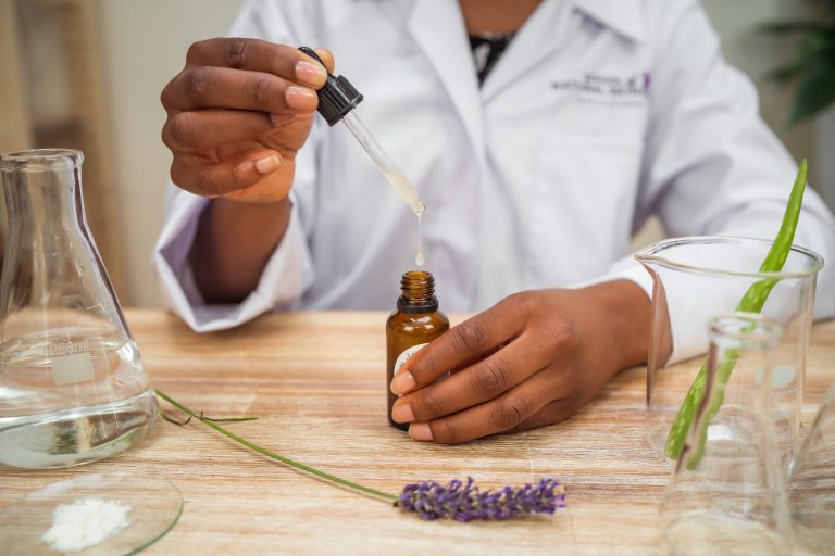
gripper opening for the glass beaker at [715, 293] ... 9.3 centimetres
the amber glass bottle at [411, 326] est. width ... 2.7 centimetres
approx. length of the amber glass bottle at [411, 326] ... 7.6 centimetres
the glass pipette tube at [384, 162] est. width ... 0.8 centimetres
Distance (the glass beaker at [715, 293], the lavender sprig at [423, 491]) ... 16.1 centimetres
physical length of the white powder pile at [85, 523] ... 4.0 centimetres
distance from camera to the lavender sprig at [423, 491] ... 49.0 centimetres
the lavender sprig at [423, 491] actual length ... 17.4 centimetres
